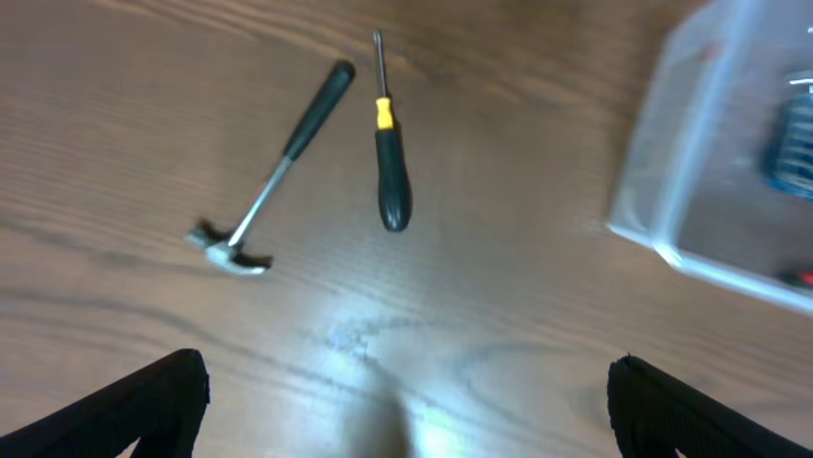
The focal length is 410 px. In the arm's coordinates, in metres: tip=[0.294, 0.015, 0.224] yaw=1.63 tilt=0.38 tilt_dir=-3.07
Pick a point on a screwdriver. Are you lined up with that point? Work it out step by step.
Screwdriver: at (394, 178)
Spot straight below the gripper: (410, 251)
Error right in the image ≈ -0.013 m
Error up in the image ≈ 0.056 m
Image right, in the arm's axes = (cos(yaw), sin(yaw)) = (cos(1.63), sin(1.63)) = (-0.059, 0.998)
Image up, in the arm's axes = (-sin(yaw), cos(yaw)) = (-0.998, -0.059)
Move = error right × image right + error up × image up = -0.013 × (-0.059, 0.998) + 0.056 × (-0.998, -0.059) = (-0.055, -0.016) m
Target = tip + move = (0.294, 0.015) + (-0.055, -0.016) = (0.239, -0.001) m
Length of the move = √((-0.055)² + (-0.016)²) = 0.057 m
Lined up (within 0.02 m)? 0.057 ≥ 0.02, so no
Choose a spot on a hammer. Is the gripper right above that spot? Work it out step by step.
Hammer: at (221, 243)
Spot straight below the gripper: (410, 251)
Error right in the image ≈ -0.147 m
Error up in the image ≈ 0.005 m
Image right, in the arm's axes = (cos(yaw), sin(yaw)) = (cos(1.63), sin(1.63)) = (-0.059, 0.998)
Image up, in the arm's axes = (-sin(yaw), cos(yaw)) = (-0.998, -0.059)
Move = error right × image right + error up × image up = -0.147 × (-0.059, 0.998) + 0.005 × (-0.998, -0.059) = (0.004, -0.147) m
Target = tip + move = (0.294, 0.015) + (0.004, -0.147) = (0.298, -0.132) m
Length of the move = √(0.004² + (-0.147)²) = 0.147 m
Lined up (within 0.02 m)? 0.147 ≥ 0.02, so no
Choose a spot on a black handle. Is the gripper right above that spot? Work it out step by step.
Black handle: at (343, 74)
Spot straight below the gripper: (410, 251)
Error right in the image ≈ -0.051 m
Error up in the image ≈ 0.133 m
Image right, in the arm's axes = (cos(yaw), sin(yaw)) = (cos(1.63), sin(1.63)) = (-0.059, 0.998)
Image up, in the arm's axes = (-sin(yaw), cos(yaw)) = (-0.998, -0.059)
Move = error right × image right + error up × image up = -0.051 × (-0.059, 0.998) + 0.133 × (-0.998, -0.059) = (-0.130, -0.059) m
Target = tip + move = (0.294, 0.015) + (-0.130, -0.059) = (0.164, -0.044) m
Length of the move = √((-0.130)² + (-0.059)²) = 0.143 m
Lined up (within 0.02 m)? 0.143 ≥ 0.02, so no
